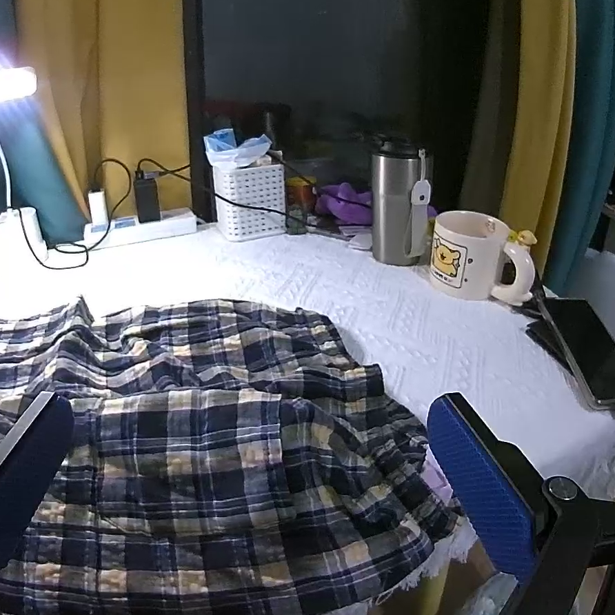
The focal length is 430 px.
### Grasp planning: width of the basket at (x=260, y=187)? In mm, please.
about 107 millimetres

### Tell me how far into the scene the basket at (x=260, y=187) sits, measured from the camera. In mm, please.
about 634 millimetres

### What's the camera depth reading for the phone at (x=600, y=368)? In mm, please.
about 307 millimetres

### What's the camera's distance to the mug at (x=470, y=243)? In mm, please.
about 437 millimetres

